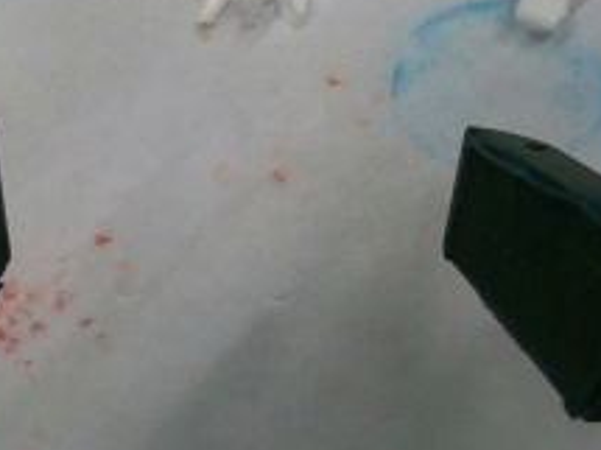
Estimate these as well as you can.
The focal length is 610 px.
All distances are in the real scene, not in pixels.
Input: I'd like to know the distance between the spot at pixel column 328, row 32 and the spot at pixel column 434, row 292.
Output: I'd say 0.075 m.
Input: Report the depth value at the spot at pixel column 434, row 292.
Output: Maybe 0.125 m.
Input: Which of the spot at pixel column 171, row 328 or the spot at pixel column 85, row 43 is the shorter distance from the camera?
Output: The spot at pixel column 171, row 328, by the look of it.
